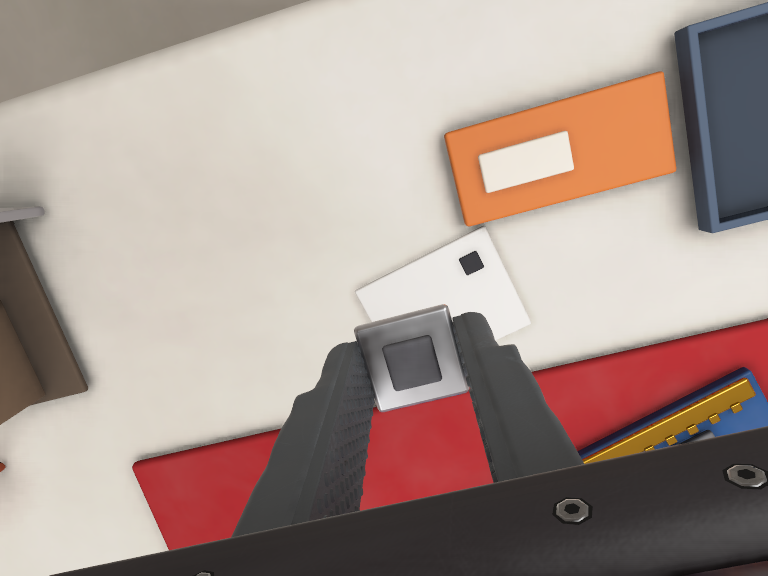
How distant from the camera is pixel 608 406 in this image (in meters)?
0.320

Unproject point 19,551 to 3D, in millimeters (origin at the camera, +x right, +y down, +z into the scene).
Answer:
(-280, 203, 385)

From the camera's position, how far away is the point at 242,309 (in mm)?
324

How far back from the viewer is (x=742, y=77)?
26.7cm

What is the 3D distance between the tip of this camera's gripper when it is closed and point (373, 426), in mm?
163

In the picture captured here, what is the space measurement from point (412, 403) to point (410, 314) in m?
0.034

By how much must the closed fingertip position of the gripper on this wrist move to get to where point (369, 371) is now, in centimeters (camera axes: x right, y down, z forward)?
(-1.6, 0.5, -0.2)

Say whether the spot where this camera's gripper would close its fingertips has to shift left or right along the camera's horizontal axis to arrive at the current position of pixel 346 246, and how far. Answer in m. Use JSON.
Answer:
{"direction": "left", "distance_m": 0.034}

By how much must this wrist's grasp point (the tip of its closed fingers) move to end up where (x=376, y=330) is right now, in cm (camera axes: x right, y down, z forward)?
(-1.3, -1.1, -0.6)

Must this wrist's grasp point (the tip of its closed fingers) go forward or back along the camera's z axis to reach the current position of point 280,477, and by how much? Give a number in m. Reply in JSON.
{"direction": "back", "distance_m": 0.077}

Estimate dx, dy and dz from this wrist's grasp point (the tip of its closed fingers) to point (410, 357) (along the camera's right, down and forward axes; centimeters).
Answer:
(-0.1, -0.1, -0.8)

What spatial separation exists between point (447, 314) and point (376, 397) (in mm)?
41

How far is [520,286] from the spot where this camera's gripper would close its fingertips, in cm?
15.0

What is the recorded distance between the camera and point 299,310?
1.058 feet

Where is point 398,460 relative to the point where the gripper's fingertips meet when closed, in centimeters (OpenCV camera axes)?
(-0.1, 9.1, 15.4)

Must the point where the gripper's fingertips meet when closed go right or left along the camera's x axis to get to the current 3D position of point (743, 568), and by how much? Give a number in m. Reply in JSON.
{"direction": "right", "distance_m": 0.025}

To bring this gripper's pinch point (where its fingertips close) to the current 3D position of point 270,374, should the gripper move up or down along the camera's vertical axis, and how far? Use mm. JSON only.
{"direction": "down", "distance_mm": 32}

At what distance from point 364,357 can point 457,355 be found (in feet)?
0.109

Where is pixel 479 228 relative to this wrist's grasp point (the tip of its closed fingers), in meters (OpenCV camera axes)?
(0.047, -0.062, 0.117)

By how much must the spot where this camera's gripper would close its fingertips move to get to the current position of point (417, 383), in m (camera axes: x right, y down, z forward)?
(0.002, 0.008, -0.005)
